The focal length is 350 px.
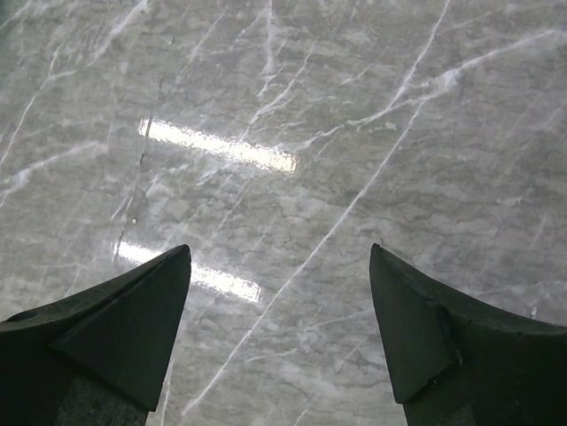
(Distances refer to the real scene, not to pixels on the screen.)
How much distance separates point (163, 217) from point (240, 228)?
70 mm

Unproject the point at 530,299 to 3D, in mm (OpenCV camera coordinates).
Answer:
(179, 66, 257)

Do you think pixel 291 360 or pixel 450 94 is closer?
pixel 450 94

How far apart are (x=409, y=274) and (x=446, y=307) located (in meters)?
0.026

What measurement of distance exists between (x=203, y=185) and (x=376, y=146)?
0.477 ft

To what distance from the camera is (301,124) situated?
282 millimetres

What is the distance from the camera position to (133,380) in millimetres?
96

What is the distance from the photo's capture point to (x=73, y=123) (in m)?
0.314

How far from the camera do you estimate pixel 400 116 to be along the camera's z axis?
270 mm

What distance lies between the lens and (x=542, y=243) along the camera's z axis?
255 mm

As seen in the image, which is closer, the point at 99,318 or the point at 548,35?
the point at 99,318

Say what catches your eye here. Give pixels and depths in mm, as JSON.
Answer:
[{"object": "marbled counter", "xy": [283, 106], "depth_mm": 284}]

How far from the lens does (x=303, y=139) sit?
0.282 m

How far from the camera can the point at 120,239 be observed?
30.8cm

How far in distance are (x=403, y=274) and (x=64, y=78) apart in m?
0.348

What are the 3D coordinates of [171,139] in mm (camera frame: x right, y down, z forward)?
(-102, -61, 299)

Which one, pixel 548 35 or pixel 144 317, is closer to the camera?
pixel 144 317

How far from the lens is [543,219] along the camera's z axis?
0.255 metres
